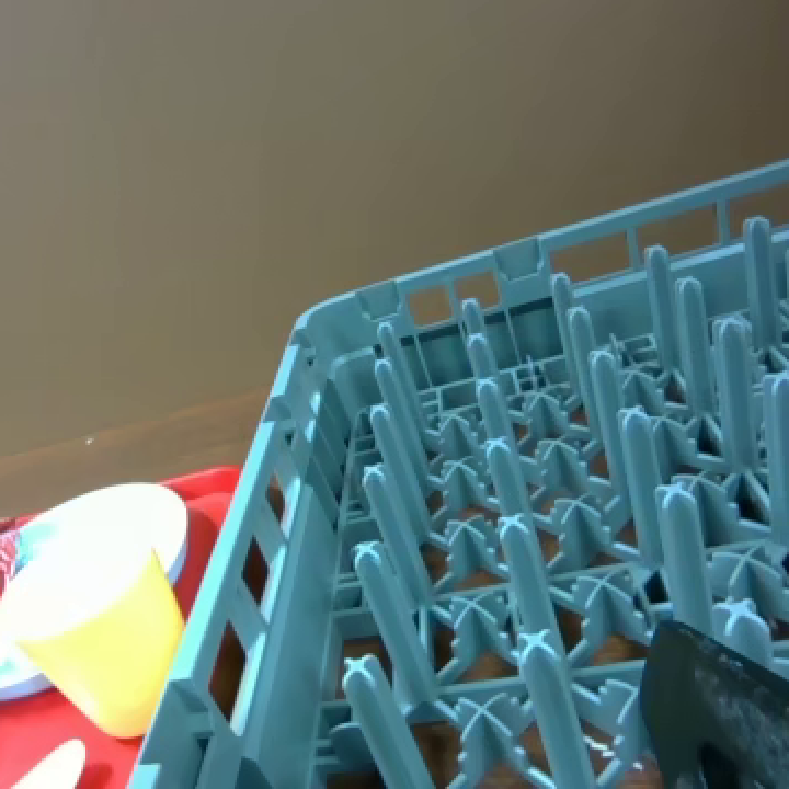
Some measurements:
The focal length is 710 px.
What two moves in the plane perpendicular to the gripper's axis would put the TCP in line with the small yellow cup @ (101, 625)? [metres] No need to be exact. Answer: 0.08 m to the left, then 0.14 m down
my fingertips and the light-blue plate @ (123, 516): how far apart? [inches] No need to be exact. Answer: about 17 in
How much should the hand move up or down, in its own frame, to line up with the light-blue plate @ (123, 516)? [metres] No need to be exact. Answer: 0.22 m down
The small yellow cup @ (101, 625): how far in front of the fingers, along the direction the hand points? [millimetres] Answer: about 157 mm
